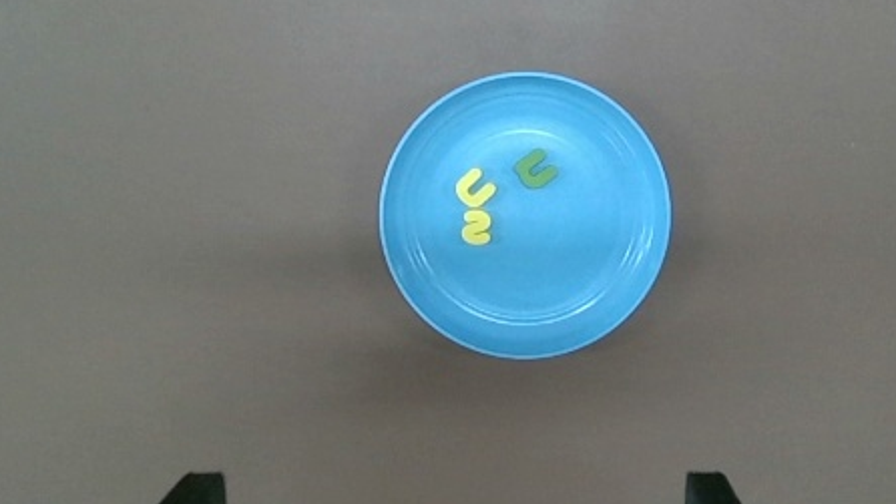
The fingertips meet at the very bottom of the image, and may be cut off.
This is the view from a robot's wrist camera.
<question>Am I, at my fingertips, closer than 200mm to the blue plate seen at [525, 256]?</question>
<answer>nope</answer>
